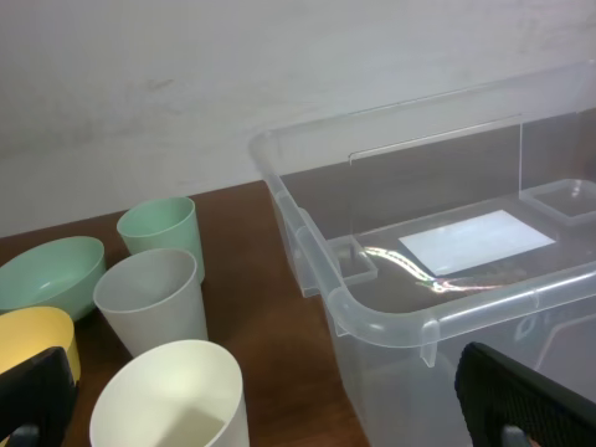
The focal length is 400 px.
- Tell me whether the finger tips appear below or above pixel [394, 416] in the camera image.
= above
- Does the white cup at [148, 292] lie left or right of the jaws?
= left
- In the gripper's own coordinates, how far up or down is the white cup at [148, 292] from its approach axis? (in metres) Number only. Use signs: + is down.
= 0.124
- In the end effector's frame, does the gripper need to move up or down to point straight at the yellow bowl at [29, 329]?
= down
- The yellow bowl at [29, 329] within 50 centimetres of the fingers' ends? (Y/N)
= Y
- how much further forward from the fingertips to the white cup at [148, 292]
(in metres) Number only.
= 0.202
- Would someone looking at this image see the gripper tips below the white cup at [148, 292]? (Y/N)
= Y
